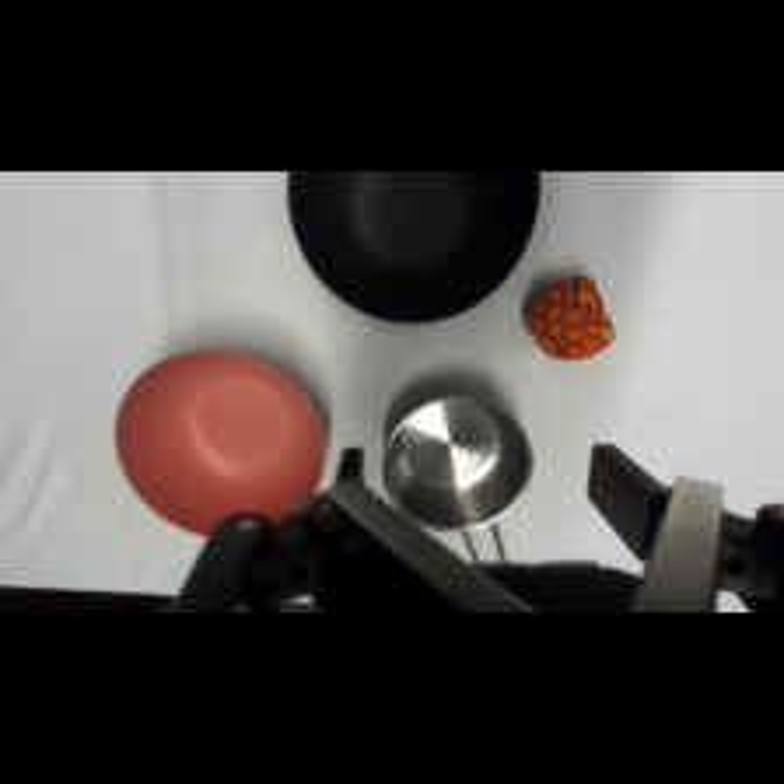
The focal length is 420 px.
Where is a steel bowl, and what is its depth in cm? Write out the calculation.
Position in the image: (456, 463)
Endpoints: (408, 417), (505, 513)
Size in pixels = √((505 - 408)² + (513 - 417)²) = 136 px
True size ≈ 12.8 cm
Depth = focal length · true size / size in pixels = 420 · 12.8 / 136 = 39.5 cm
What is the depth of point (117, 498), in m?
0.43
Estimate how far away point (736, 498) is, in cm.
43.4
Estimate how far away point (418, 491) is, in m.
0.41
